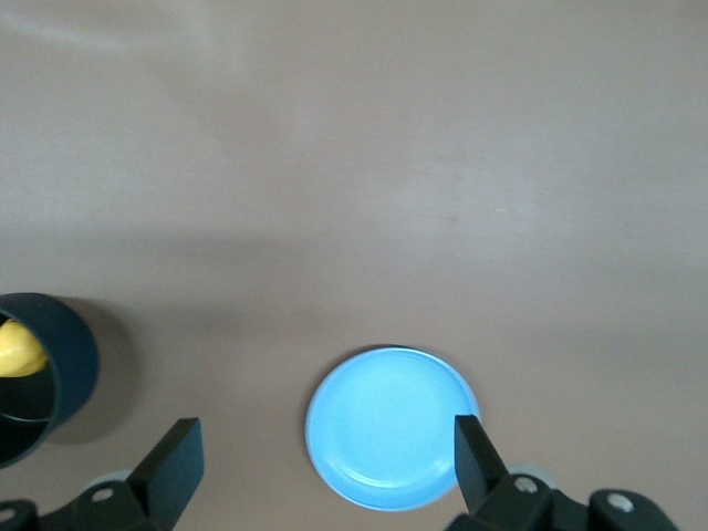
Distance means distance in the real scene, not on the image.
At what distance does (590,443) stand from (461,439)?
494 mm

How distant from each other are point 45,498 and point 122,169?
40.0cm

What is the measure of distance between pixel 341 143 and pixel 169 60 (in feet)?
0.68

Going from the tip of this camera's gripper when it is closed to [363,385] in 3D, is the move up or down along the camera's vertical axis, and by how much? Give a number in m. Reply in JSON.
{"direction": "down", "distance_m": 0.078}

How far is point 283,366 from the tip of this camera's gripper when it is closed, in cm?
35.0

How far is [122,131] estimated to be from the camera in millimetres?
470

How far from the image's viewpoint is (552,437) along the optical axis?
0.52 metres

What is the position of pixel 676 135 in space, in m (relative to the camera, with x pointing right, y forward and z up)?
(0.372, 0.493, 0.153)

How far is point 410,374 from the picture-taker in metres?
0.50

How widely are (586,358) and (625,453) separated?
134mm

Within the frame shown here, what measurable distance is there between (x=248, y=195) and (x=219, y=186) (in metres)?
0.03

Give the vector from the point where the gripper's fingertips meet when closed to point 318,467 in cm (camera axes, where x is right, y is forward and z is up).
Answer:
(-3.4, 32.7, -17.1)

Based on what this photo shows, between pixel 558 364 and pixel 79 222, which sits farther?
pixel 558 364

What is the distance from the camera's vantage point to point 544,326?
0.51 meters

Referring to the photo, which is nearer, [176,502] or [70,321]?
[176,502]

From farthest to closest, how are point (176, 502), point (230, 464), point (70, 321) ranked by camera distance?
1. point (230, 464)
2. point (70, 321)
3. point (176, 502)

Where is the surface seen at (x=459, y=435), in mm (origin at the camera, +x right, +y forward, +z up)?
(33, 138, -54)

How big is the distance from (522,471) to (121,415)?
48.9cm

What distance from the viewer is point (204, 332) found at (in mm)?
494

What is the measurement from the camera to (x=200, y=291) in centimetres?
49.0

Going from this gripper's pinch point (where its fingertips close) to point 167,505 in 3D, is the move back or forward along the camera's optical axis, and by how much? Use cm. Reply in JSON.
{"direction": "back", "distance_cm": 4.3}

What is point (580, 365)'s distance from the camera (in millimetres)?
515

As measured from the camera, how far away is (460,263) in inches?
19.60

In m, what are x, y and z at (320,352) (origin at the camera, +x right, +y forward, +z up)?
(-0.043, 0.501, -0.099)

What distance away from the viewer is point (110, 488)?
105 millimetres

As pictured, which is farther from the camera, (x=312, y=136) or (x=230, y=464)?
(x=230, y=464)

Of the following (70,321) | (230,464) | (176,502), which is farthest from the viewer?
(230,464)
